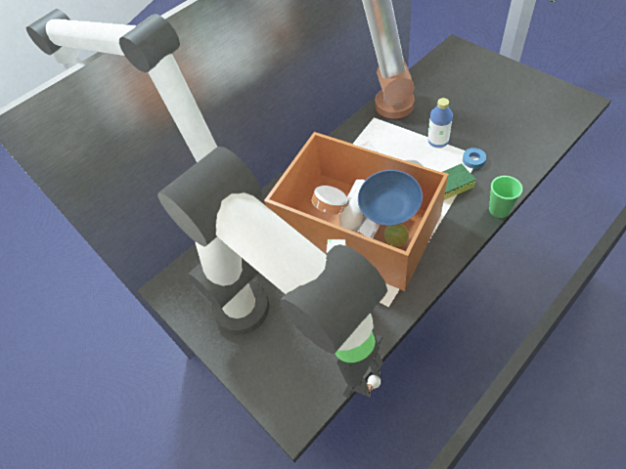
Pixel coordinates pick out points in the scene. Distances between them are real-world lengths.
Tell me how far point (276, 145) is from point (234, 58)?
1.350 ft

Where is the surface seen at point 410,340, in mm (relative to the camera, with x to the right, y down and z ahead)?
(404, 440, 2064)

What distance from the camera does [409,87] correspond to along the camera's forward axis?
1490 mm

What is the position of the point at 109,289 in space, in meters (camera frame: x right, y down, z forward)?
(-0.962, 0.260, 2.365)

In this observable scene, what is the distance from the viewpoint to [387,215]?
1.23 metres

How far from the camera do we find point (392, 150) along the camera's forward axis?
150.1cm

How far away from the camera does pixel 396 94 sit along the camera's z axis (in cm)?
150.6

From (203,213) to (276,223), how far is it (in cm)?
10.3

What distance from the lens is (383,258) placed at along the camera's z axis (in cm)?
115.7

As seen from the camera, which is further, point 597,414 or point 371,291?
point 597,414

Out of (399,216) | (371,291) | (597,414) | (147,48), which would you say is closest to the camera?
(371,291)

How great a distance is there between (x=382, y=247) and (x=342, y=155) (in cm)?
34.5

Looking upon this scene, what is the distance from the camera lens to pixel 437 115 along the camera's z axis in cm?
139.6

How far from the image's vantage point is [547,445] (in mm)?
1793

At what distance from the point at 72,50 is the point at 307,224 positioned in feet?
2.36

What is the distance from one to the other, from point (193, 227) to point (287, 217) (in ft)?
1.74

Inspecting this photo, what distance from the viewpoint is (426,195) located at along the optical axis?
51.43 inches

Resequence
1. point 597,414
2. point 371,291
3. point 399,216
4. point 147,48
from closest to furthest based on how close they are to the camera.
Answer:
point 371,291
point 147,48
point 399,216
point 597,414

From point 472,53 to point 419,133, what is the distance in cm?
44.6

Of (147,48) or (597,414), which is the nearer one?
(147,48)

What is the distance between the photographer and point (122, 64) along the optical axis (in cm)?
114.8

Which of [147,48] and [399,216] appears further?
[399,216]

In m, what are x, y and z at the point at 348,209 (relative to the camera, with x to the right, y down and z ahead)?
(0.090, -0.062, 1.233)
